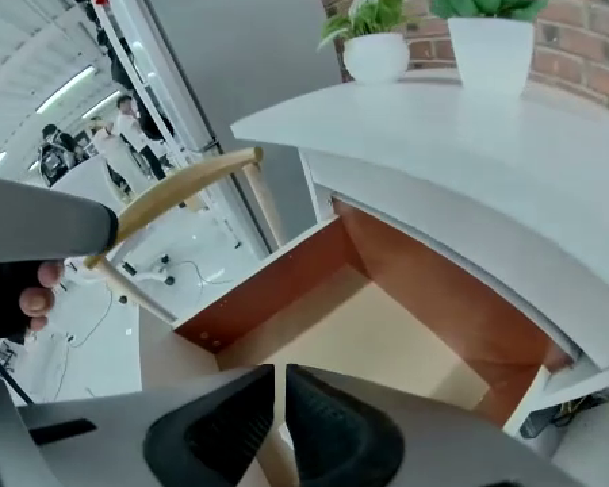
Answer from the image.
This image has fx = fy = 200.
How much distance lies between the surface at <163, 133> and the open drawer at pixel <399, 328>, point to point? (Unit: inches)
45.0 inches
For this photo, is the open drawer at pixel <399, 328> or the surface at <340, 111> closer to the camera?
the surface at <340, 111>
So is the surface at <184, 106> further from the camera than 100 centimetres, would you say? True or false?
false
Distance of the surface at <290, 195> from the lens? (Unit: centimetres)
74.4 centimetres
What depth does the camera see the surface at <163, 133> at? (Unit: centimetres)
77.7 centimetres
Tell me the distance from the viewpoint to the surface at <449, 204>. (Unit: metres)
0.115 metres
